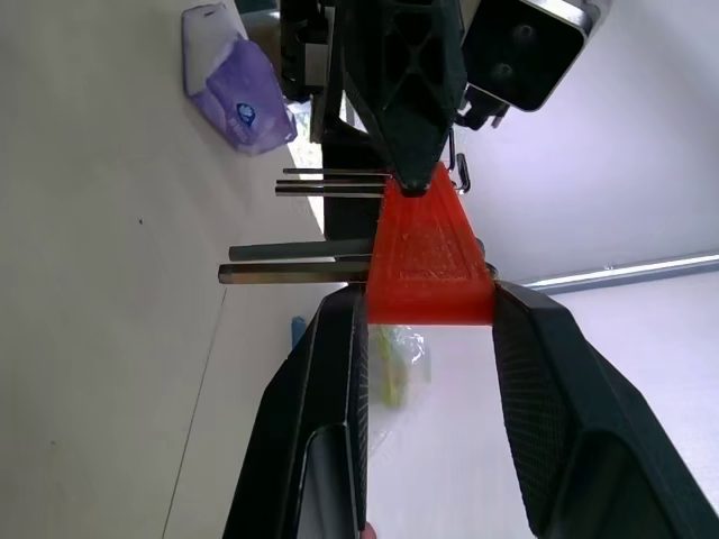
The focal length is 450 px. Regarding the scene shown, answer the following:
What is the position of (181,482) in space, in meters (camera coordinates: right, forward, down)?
(-0.121, 0.308, 0.150)

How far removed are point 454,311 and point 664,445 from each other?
1.75 inches

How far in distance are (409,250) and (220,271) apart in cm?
4.6

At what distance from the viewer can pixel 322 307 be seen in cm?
8.4

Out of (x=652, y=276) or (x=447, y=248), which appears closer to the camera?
(x=447, y=248)

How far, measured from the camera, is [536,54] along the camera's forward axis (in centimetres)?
15.2

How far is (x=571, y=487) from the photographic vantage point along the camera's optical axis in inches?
2.42

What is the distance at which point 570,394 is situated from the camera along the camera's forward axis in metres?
0.062

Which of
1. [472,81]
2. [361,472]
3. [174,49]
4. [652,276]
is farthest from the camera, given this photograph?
[652,276]

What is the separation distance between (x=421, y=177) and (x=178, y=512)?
0.304m

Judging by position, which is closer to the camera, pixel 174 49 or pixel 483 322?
pixel 483 322

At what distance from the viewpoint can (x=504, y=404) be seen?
8.5cm

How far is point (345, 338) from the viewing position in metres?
0.074

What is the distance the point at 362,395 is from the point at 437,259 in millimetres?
40

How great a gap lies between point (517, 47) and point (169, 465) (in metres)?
0.315

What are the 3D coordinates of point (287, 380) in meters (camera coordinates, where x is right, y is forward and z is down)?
(-0.010, 0.068, 0.017)

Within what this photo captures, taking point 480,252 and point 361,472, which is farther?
point 480,252

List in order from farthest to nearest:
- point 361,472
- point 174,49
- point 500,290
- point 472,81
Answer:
1. point 174,49
2. point 472,81
3. point 500,290
4. point 361,472

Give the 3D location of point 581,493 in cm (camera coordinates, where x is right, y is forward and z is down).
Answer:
(3.2, 6.1, 3.1)

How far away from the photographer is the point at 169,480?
29.6cm

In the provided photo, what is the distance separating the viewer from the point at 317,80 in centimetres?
16.7

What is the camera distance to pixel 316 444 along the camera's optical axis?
0.198 ft
